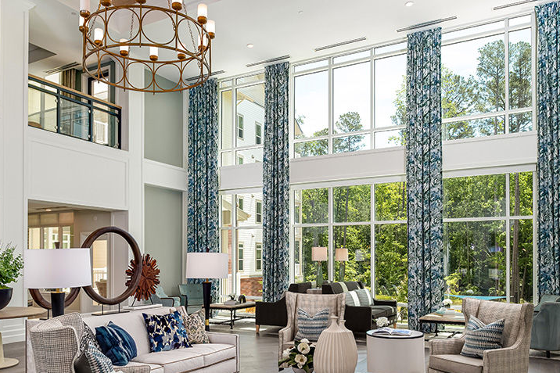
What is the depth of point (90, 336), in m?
3.66
